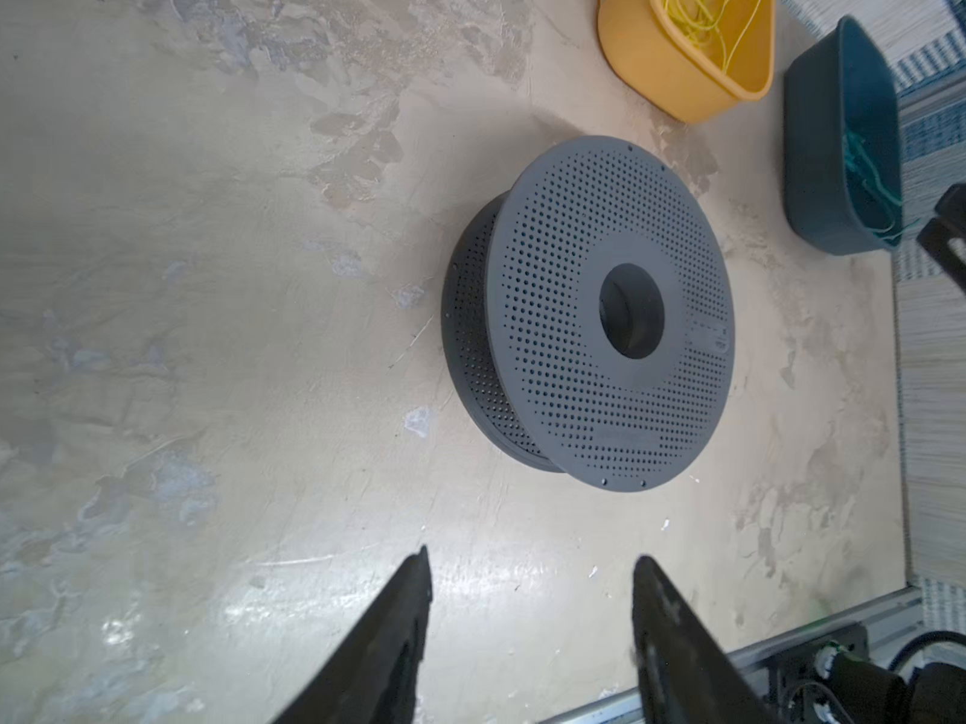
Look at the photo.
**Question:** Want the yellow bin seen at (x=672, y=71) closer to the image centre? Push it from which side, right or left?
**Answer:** Right

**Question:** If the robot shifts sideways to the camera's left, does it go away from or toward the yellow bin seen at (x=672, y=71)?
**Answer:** Away from

